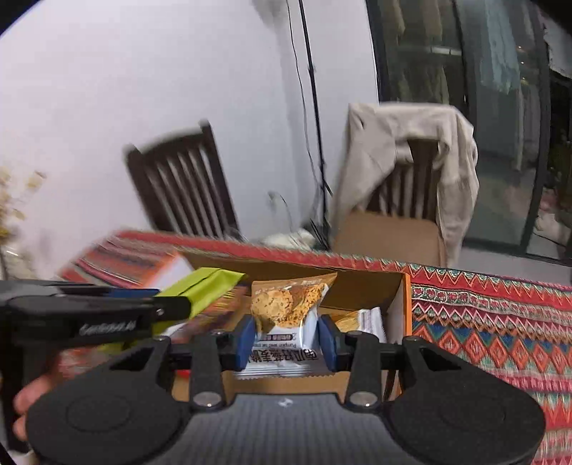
<question>Which of point <248, 222> and point <442, 309> is the camera farther from?
1) point <248, 222>
2) point <442, 309></question>
<answer>1)</answer>
<question>Can you tell me which is farther away, point <112, 160> or point <86, 334>?
1) point <112, 160>
2) point <86, 334></question>
<answer>1)</answer>
<question>From where this photo was taken, how far away is point <225, 116>?
1) 3181 mm
2) 605 mm
3) 1829 mm
4) 1052 mm</question>
<answer>4)</answer>
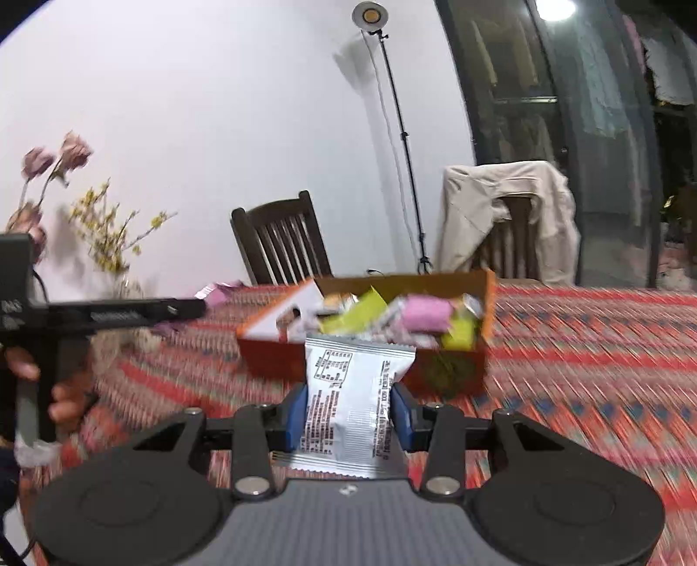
<question>Which of point <283, 215> and point <516, 399> is the camera farther from?
1) point <283, 215>
2) point <516, 399></question>
<answer>1)</answer>
<question>Can you tell me which is farther away, point <516, 276> or point <590, 220>?
1) point <590, 220>
2) point <516, 276></question>
<answer>1)</answer>
<question>From where this photo was taken, how far away is point <369, 235>?
1) 1763 mm
2) 1022 mm</question>
<answer>1)</answer>
